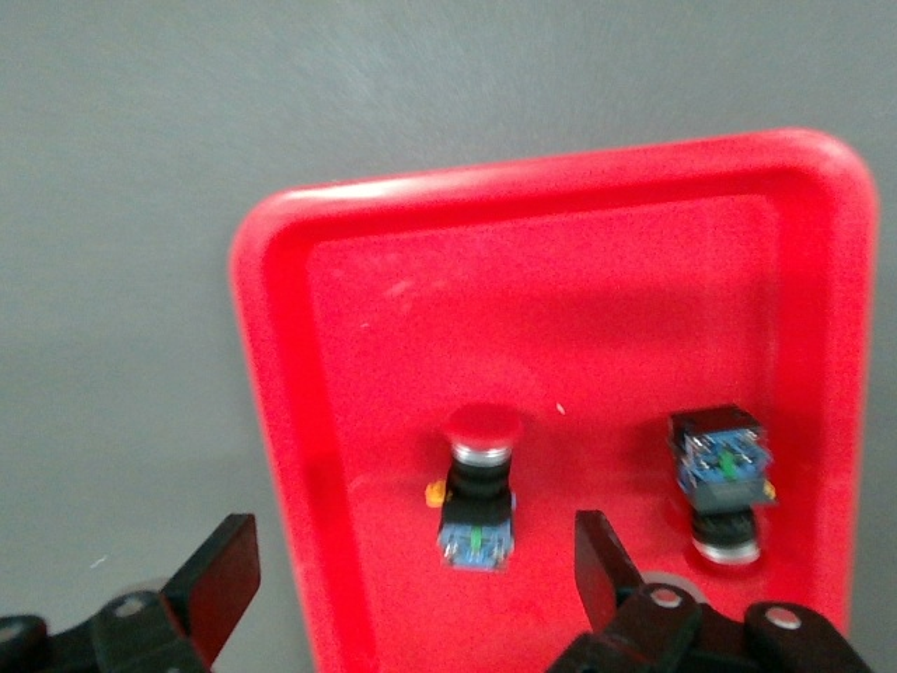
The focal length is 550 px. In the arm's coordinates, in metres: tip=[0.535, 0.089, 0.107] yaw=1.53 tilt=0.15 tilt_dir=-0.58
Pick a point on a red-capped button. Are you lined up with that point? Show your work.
Red-capped button: at (478, 426)
Spot straight below the gripper: (448, 424)
Gap right in the image: about 0.014 m
Gap up in the image: about 0.001 m
Image right, in the arm's axes = (cos(yaw), sin(yaw)) = (cos(1.53), sin(1.53)) = (0.041, 0.999)
Image up, in the arm's axes = (-sin(yaw), cos(yaw)) = (-0.999, 0.041)
Move = gap right * image right + gap up * image up = 0.014 * (0.041, 0.999) + 0.001 * (-0.999, 0.041) = (0.000, 0.014) m
New position = tip + move = (0.535, 0.089) + (0.000, 0.014) = (0.535, 0.103) m
Length of the move = sqrt(0.000^2 + 0.014^2) = 0.014 m
Lined up (within 0.02 m)? 0.014 < 0.02, so yes
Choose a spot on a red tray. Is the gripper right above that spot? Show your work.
Red tray: at (603, 293)
Spot straight below the gripper: (448, 424)
Gap right in the image: about 0.073 m
Gap up in the image: about 0.062 m
Image right, in the arm's axes = (cos(yaw), sin(yaw)) = (cos(1.53), sin(1.53)) = (0.041, 0.999)
Image up, in the arm's axes = (-sin(yaw), cos(yaw)) = (-0.999, 0.041)
Move = gap right * image right + gap up * image up = 0.073 * (0.041, 0.999) + 0.062 * (-0.999, 0.041) = (-0.059, 0.075) m
New position = tip + move = (0.535, 0.089) + (-0.059, 0.075) = (0.476, 0.164) m
Length of the move = sqrt((-0.059)^2 + 0.075^2) = 0.095 m
Lined up (within 0.02 m)? 0.095 >= 0.02, so no
